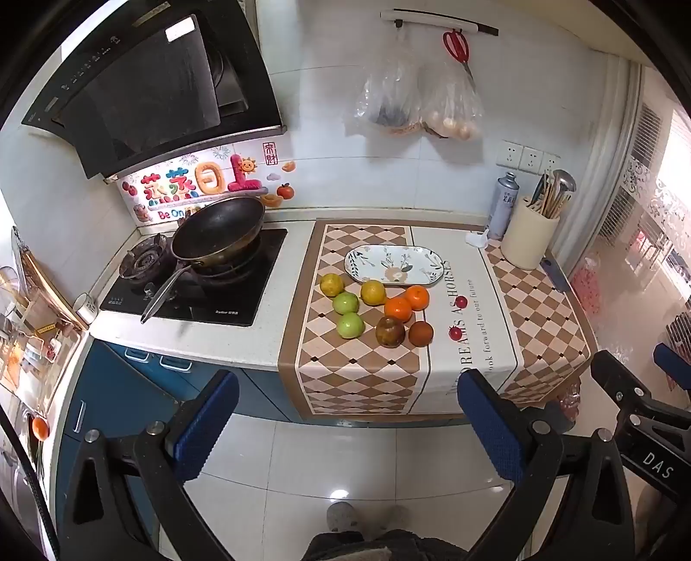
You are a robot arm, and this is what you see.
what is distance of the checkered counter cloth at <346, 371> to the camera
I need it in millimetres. 554 mm or so.
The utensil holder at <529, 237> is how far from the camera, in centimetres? Roughly 65.2 cm from the viewpoint.
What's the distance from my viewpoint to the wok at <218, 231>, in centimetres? The camera is 79.0 cm from the wok at <218, 231>.
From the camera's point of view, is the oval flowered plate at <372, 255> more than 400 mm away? Yes.
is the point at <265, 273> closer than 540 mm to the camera No.
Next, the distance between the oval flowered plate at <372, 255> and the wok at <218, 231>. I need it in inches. About 20.0 in, straight-line.
